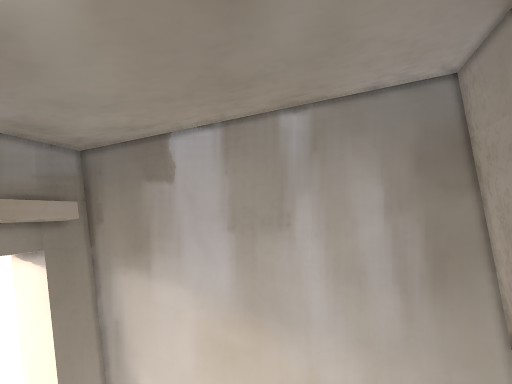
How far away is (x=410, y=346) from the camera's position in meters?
1.455

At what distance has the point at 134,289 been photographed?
170.5 cm

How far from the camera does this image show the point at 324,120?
1564 mm

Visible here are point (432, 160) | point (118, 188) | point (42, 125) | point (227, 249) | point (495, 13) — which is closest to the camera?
point (495, 13)

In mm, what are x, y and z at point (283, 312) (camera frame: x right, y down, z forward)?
(110, 482, 1562)

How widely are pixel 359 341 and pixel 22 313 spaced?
1.294m

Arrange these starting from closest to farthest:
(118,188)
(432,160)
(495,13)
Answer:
(495,13) < (432,160) < (118,188)

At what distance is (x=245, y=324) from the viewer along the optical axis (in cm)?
159.3

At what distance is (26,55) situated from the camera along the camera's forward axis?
0.879m

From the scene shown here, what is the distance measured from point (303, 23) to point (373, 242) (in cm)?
89.5

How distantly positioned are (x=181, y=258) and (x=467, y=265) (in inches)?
43.91

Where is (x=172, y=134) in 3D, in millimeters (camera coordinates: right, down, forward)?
(-363, -250, 1701)

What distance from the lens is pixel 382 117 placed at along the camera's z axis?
1516mm

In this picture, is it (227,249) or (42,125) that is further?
(227,249)

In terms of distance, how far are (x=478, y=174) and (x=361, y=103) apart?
0.500 metres

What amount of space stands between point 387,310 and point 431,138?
2.200ft

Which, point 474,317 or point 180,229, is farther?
point 180,229

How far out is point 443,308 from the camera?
1.438 metres

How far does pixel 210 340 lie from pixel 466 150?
1.248 meters

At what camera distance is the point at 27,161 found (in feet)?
4.852

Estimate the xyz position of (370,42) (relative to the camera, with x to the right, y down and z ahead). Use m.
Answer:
(0.317, -0.414, 1.083)

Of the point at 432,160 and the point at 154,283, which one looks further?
the point at 154,283

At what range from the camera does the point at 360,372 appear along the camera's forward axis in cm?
148.9
